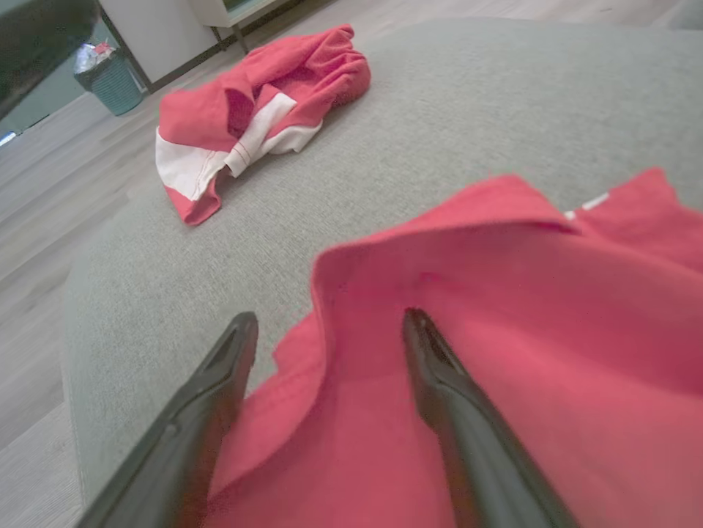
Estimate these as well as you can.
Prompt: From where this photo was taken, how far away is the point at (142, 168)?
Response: 132.4 cm

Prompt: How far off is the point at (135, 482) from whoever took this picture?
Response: 5.4 cm

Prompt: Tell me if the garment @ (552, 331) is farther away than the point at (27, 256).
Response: No

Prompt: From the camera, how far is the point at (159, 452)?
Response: 6.0 cm

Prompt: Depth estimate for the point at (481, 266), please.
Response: 9.4 cm

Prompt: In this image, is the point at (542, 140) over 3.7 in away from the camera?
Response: Yes

